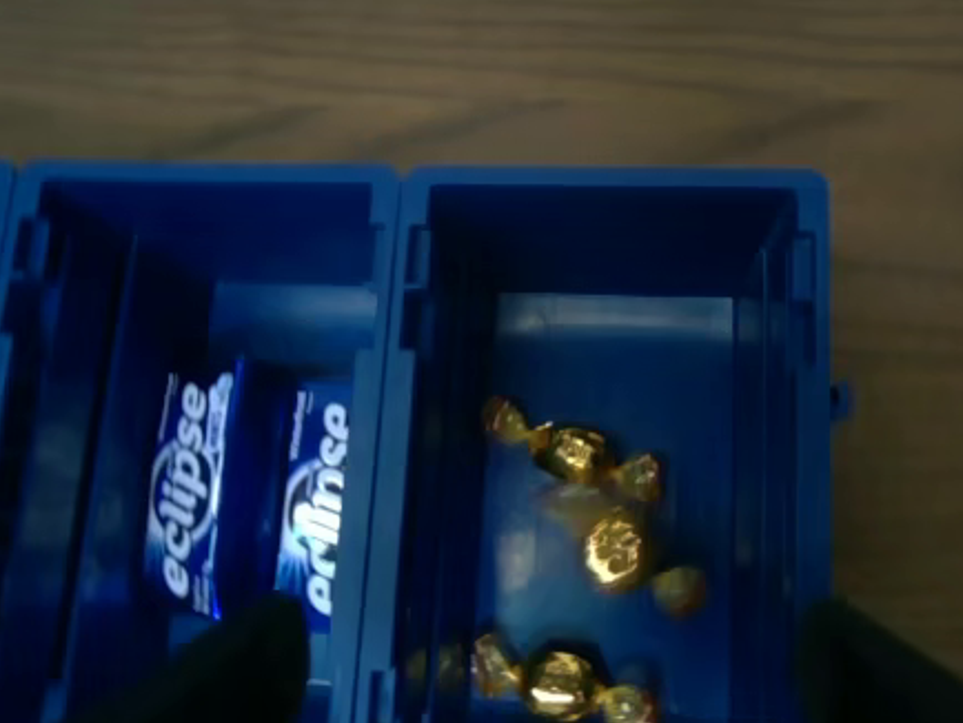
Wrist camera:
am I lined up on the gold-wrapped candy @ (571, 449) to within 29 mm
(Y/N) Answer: N
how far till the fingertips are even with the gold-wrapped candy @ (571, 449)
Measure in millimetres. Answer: 112 mm
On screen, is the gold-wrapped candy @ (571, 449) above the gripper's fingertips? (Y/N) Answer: Y
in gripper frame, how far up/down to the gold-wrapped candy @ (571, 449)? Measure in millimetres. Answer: 52 mm down
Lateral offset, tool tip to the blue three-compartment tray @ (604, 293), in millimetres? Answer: 12 mm to the right
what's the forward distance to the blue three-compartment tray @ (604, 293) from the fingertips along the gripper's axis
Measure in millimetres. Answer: 153 mm
